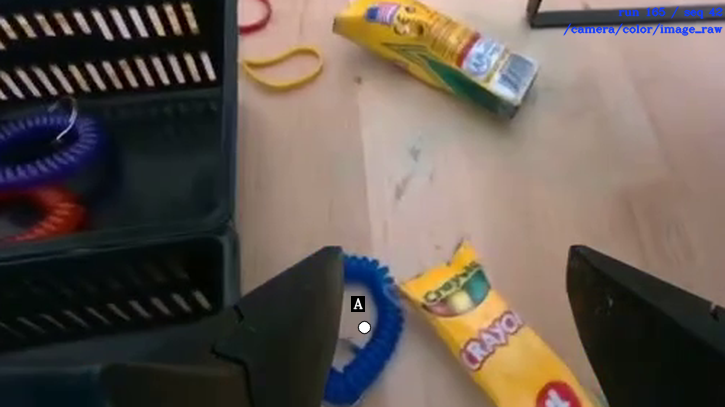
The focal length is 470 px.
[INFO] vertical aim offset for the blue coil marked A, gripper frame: 56mm down
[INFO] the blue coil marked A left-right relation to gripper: Left
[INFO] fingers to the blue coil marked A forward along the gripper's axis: 49mm
